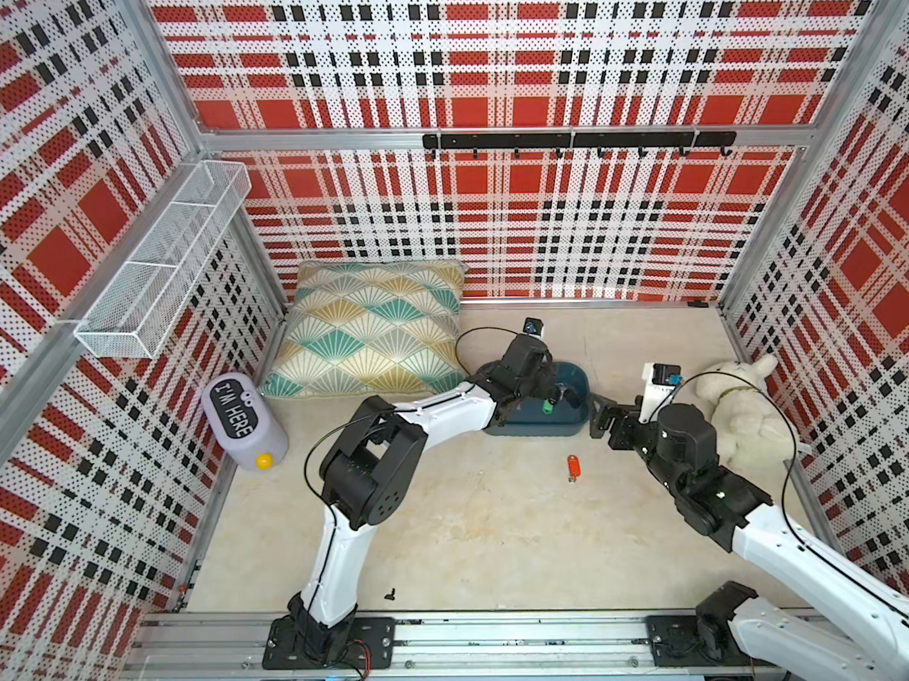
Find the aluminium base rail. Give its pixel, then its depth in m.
(587, 664), 0.740 m
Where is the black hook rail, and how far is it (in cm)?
(683, 140), 90.1 cm
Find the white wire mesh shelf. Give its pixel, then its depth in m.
(133, 311), 0.703 m
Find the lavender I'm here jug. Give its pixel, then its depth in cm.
(250, 433), 87.6 cm
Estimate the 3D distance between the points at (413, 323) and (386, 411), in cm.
44.4
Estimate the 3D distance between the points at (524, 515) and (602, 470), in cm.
18.7
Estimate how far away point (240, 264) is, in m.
1.10
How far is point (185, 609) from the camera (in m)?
0.80
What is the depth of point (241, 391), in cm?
93.5
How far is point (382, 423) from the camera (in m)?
0.59
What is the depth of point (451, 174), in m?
1.00
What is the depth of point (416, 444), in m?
0.54
